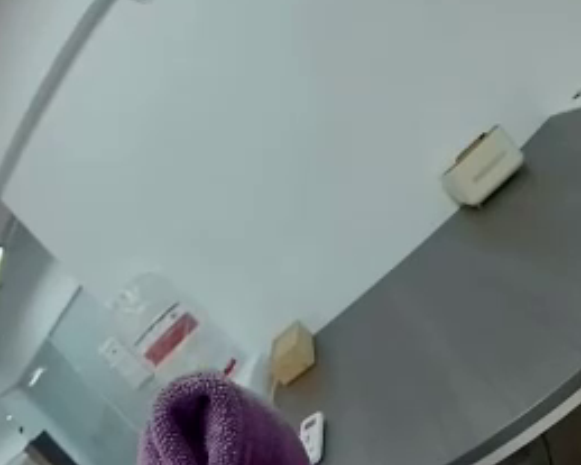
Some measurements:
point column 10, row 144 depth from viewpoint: 111 centimeters.
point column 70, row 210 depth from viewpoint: 116 centimeters.
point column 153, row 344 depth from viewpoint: 90 centimeters.
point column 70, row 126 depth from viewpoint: 114 centimeters.
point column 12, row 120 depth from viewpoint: 110 centimeters.
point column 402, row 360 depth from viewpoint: 63 centimeters.
